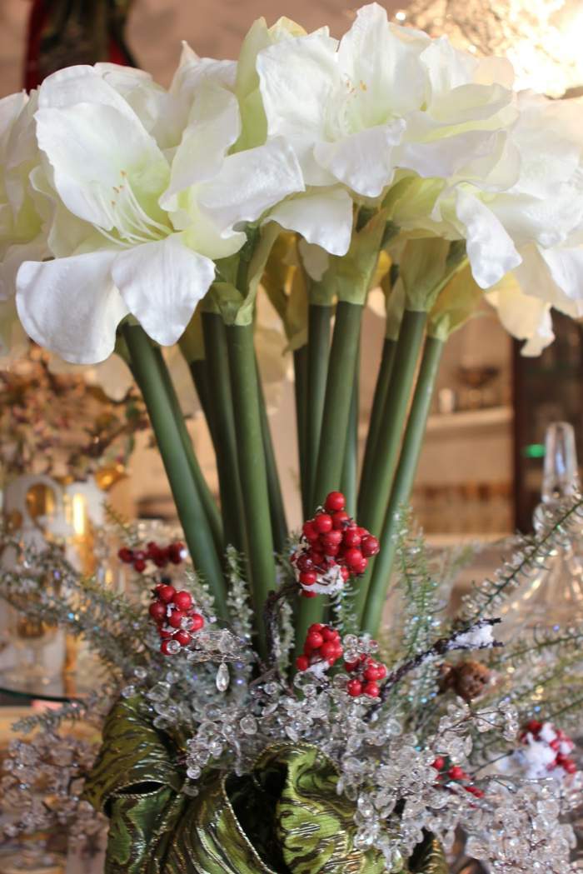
the white amaryllis flower located at (135, 212) ↔ the green stem located at (332, 432) distance (centimetres): 21.5
size winner the red berry sprig located at (331, 549) or the white amaryllis flower located at (135, 212): white amaryllis flower
range to the red berry sprig located at (331, 549) (centimetres): 96.1
